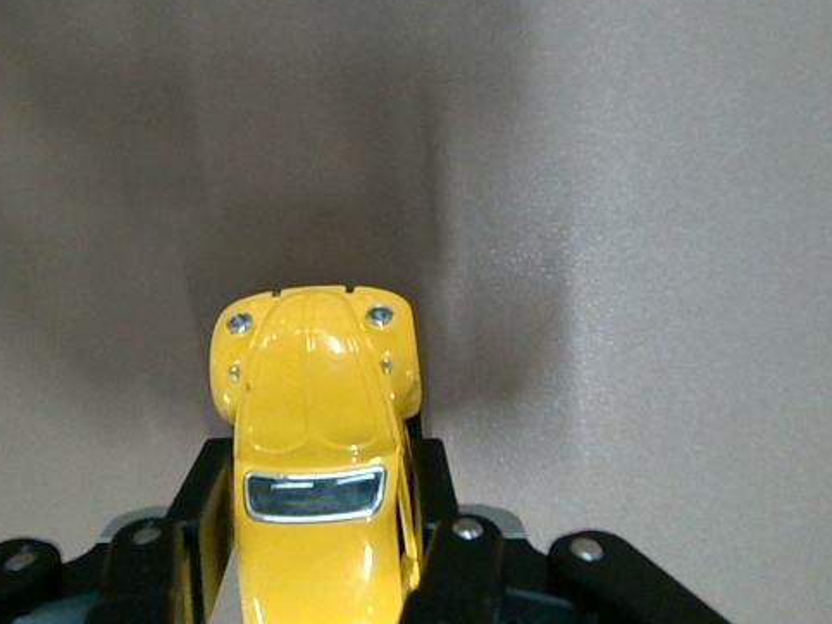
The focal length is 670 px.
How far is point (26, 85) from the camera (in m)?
0.152
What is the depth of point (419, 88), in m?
0.147
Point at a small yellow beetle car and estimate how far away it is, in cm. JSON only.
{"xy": [317, 388], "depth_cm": 13.0}
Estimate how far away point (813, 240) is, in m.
0.147
